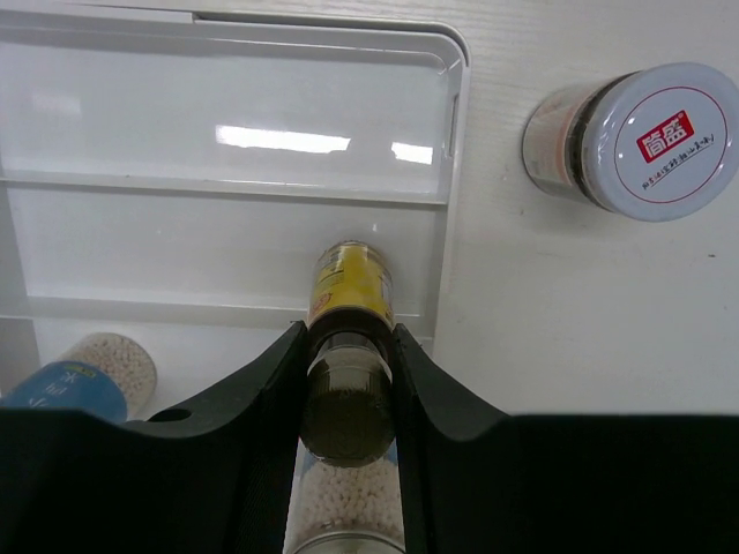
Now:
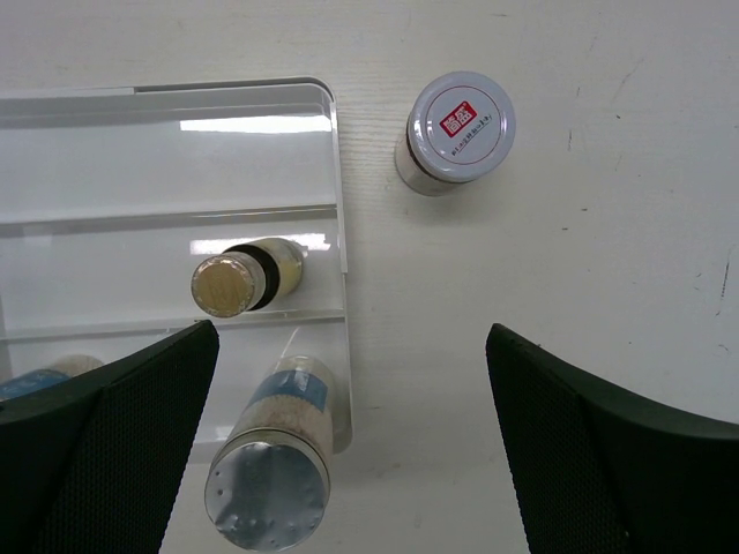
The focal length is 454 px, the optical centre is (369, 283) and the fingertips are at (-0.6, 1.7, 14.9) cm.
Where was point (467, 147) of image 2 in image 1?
[666, 179]
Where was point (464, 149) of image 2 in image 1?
[661, 182]
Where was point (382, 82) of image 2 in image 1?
[525, 32]
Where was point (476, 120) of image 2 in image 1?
[690, 141]
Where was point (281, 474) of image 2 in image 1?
out of view
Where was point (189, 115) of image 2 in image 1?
[260, 52]
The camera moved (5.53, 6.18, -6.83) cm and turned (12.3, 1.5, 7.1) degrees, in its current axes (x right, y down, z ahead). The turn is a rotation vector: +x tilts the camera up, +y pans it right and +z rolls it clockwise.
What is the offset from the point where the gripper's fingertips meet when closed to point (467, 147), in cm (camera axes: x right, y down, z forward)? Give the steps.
In image 1: (666, 179)
Lens distortion: small
Corrected for the turn = (666, 179) rotated by (-12.3, -1.5, -7.1) degrees = (632, 246)
Parallax in x = 632 - 467 = 165 px
Pixels from centre = 632 - 369 = 263 px
Depth = (focal length * move right - pixels from centre * move ahead) / parallax = (454 * 5.53 - 263 * (-6.83)) / 165 = (2510.62 - (-1796.29)) / 165 = 4306.91 / 165 = 26.1 cm
Right of the camera = (x - centre x) * depth / focal length = (467 - 369) * 26.1 / 454 = 5.6 cm
Down from the camera = (y - centre y) * depth / focal length = (147 - 283) * 26.1 / 454 = -7.8 cm
Offset = (right, down, depth) - fingertips = (5.6, -7.8, 26.1) - (-0.6, 1.7, 14.9) = (6.2, -9.5, 11.2) cm
Is that point where the fingertips would close? no
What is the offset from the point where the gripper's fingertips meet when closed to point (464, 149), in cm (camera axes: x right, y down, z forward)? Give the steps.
In image 1: (661, 182)
Lens distortion: small
Corrected for the turn = (661, 182) rotated by (-12.3, -1.5, -7.1) degrees = (628, 249)
Parallax in x = 628 - 464 = 164 px
Pixels from centre = 628 - 369 = 259 px
Depth = (focal length * move right - pixels from centre * move ahead) / parallax = (454 * 5.53 - 259 * (-6.83)) / 164 = (2510.62 - (-1768.97)) / 164 = 4279.59 / 164 = 26.1 cm
Right of the camera = (x - centre x) * depth / focal length = (464 - 369) * 26.1 / 454 = 5.5 cm
Down from the camera = (y - centre y) * depth / focal length = (149 - 283) * 26.1 / 454 = -7.7 cm
Offset = (right, down, depth) - fingertips = (5.5, -7.7, 26.1) - (-0.6, 1.7, 14.9) = (6.1, -9.4, 11.2) cm
Is that point where the fingertips would close? no
